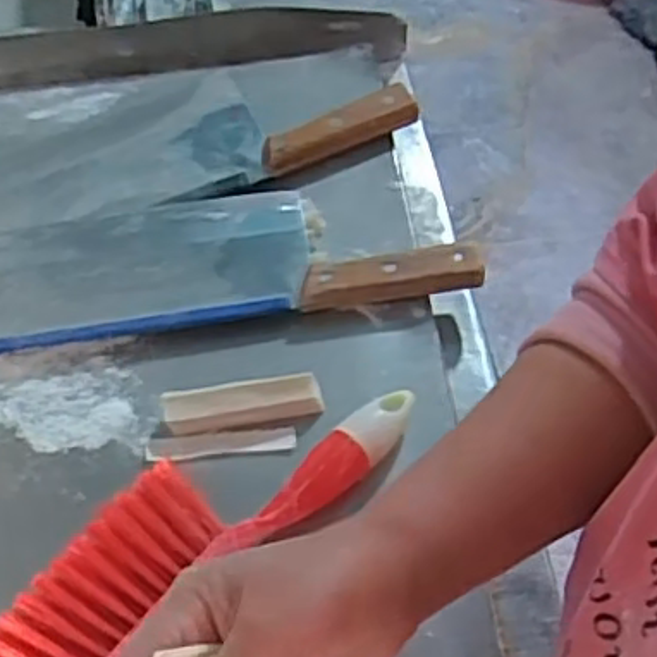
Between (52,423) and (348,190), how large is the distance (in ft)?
0.88

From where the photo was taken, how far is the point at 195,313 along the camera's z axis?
0.63 meters

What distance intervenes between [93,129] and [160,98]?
5.7 centimetres

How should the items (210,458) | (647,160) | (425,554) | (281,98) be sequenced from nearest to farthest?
(425,554) < (210,458) < (281,98) < (647,160)

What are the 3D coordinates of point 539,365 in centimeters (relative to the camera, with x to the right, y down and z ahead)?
(9.0, 1.6, 40.9)

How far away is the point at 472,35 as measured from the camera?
6.998 ft

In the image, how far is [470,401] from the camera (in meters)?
0.64

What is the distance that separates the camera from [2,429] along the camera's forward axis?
23.51 inches

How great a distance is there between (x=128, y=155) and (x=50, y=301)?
5.73 inches

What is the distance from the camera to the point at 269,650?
33.7 centimetres

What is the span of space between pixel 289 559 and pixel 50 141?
476 millimetres

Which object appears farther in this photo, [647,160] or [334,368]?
[647,160]

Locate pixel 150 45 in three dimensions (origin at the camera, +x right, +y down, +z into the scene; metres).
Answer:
(-0.141, -0.224, 0.783)

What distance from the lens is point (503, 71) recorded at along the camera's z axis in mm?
2069

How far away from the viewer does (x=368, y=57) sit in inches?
30.52

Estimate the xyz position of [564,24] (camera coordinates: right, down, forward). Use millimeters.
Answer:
(529, -674, 2182)

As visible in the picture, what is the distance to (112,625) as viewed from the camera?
49.4 cm

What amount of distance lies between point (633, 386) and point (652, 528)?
0.09 metres

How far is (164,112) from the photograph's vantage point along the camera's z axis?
0.74m

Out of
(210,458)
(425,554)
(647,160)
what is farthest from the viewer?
(647,160)

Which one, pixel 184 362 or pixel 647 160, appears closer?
pixel 184 362

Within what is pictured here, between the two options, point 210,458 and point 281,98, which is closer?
point 210,458

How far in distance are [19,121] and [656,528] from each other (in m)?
0.60
